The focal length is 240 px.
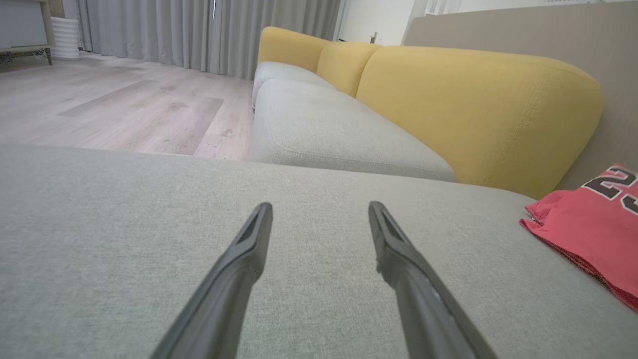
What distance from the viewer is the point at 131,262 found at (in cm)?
16.4

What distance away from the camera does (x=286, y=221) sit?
0.775ft

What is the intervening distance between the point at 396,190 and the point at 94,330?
34.4 cm

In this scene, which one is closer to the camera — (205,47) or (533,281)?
(533,281)

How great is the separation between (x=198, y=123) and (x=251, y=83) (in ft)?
6.162

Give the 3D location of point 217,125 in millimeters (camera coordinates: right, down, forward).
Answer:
(-632, -402, 1519)

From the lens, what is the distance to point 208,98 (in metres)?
2.004

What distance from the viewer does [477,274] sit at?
8.96 inches

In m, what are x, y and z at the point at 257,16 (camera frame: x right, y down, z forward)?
(-0.739, -2.127, 2.937)

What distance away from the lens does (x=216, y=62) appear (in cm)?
308.3

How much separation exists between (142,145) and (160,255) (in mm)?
1170

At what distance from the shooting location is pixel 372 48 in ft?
4.891

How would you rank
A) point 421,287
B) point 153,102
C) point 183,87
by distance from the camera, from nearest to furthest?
point 421,287 < point 153,102 < point 183,87

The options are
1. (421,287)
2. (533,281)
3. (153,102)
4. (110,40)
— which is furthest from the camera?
(110,40)

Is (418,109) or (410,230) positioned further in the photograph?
(418,109)

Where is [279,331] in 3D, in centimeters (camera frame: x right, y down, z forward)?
(-2.4, 8.7, 14.7)

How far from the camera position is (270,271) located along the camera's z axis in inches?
7.17

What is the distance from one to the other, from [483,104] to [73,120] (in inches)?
68.54

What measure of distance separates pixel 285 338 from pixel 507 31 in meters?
1.325

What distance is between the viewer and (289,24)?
10.018 feet

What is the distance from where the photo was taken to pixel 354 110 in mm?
938

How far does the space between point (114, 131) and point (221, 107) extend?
825mm

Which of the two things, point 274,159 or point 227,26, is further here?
point 227,26
